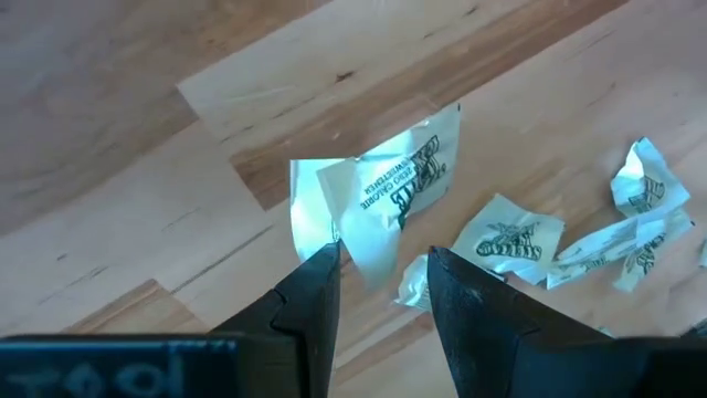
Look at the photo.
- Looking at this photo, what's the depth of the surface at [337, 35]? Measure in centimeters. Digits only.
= 9.7
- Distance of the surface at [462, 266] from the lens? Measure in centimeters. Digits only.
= 9.0
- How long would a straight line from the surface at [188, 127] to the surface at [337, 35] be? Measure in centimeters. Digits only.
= 4.7
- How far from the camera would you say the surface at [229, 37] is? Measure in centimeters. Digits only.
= 8.8
